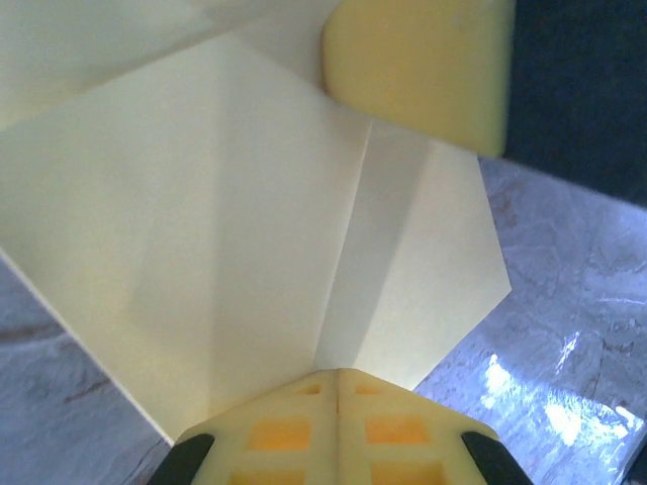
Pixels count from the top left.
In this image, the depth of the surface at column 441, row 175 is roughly 102 millimetres.
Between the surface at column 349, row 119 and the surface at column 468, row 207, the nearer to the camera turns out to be the surface at column 349, row 119.
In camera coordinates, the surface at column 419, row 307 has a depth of 106 millimetres.
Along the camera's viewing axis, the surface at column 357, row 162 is 88 millimetres out.
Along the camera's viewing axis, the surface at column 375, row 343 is 100 millimetres out.
